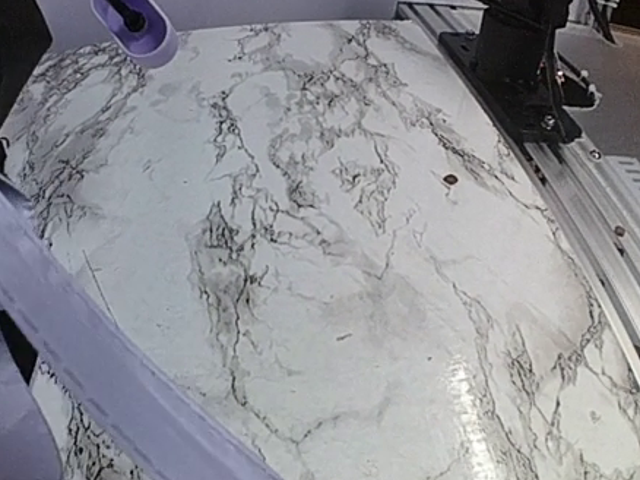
(1) What distance separates the spot at pixel (553, 425) from the camera? No need to be exact.
Solution: Roughly 200 mm
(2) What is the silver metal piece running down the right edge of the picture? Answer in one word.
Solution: Rail
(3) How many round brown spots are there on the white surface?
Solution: Just one
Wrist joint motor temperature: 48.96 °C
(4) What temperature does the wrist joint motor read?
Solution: 48.96 °C
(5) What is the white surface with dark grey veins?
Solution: It is a marble-patterned tabletop.
